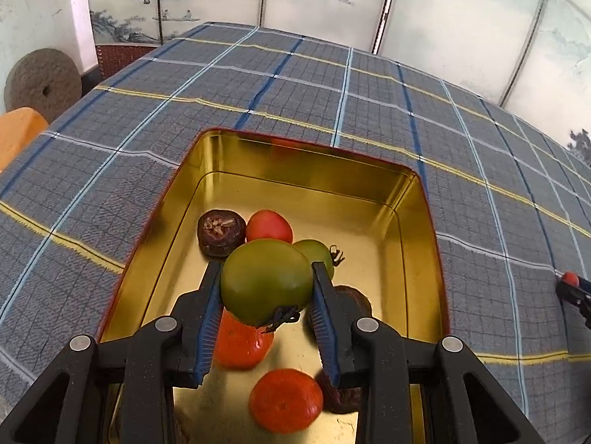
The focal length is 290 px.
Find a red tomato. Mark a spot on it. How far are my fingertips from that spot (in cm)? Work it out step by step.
Where the fingertips would meet: pixel (264, 268), depth ≈ 13.1 cm
Red tomato: pixel (264, 224), depth ≈ 18.9 cm
Ahead = object depth - fingertip depth = 18.9 - 13.1 = 5.8 cm
Right of the fingertips ≈ 0.0 cm
Down from the fingertips ≈ -1.4 cm
Distance = √(ahead² + right² + down²) = √(5.8² + 0.0² + (-1.4)²) = 6.0 cm
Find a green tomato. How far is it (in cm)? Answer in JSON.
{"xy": [264, 275], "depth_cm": 9.6}
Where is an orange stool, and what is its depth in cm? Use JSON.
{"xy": [21, 121], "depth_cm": 55.2}
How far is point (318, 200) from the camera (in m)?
0.243
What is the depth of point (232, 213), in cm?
20.0
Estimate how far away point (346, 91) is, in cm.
39.0
